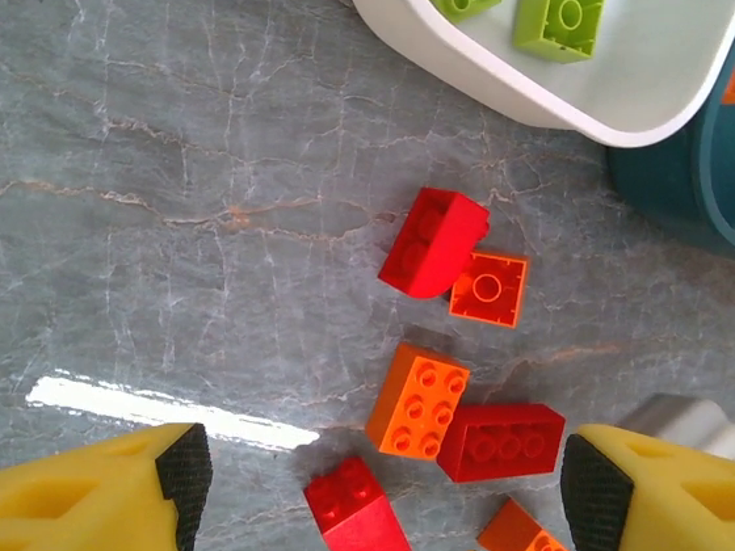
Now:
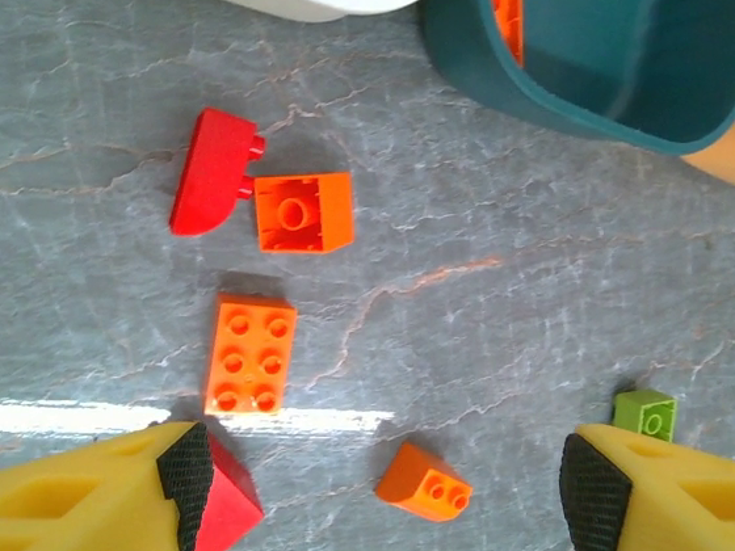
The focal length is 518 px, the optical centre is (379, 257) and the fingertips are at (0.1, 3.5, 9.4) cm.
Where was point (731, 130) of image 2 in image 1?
out of view
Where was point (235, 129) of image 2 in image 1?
[474, 213]
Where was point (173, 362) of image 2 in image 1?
[351, 398]
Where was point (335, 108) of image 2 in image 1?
[524, 197]
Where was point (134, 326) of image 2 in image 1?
[330, 361]
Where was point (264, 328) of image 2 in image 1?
[445, 383]
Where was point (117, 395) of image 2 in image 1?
[301, 420]
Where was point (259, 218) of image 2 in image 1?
[455, 284]
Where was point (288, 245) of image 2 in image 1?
[476, 313]
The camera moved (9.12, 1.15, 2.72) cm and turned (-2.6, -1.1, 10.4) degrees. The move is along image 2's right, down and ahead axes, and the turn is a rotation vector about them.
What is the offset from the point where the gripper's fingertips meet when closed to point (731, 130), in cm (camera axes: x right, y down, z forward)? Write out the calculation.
Same point in image 1: out of view, so can't triangulate
Depth ≈ 26.1 cm
Right of the camera ≈ 18.0 cm
Down from the camera ≈ -6.5 cm
Offset = (right, down, depth) − fingertips = (18.0, -6.5, 26.1) − (0.1, 3.5, 9.4) = (17.9, -10.0, 16.7) cm
Between the fingers? no
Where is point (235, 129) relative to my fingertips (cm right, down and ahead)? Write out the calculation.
Same point in image 1: (474, 213)
Lens distortion: small
With the camera's turn undone = (474, 213) rotated by (2.6, 1.1, -10.4) degrees = (473, 172)
Shift in x = 473 − 235 = 238 px
Pixels from centre = 473 − 379 = 94 px
Depth = (focal length × move right − pixels from centre × move ahead) ÷ shift = (518 × 9.12 − 94 × 2.72) ÷ 238 = (4724.16 − 255.68) ÷ 238 = 4468.48 ÷ 238 = 18.8 cm
Right of the camera = (x − centre x) × depth ÷ focal length = (235 − 379) × 18.8 ÷ 518 = -5.2 cm
Down from the camera = (y − centre y) × depth ÷ focal length = (129 − 257) × 18.8 ÷ 518 = -4.6 cm
Offset = (right, down, depth) − fingertips = (-5.2, -4.6, 18.8) − (0.1, 3.5, 9.4) = (-5.3, -8.1, 9.4) cm
Between the fingers? no
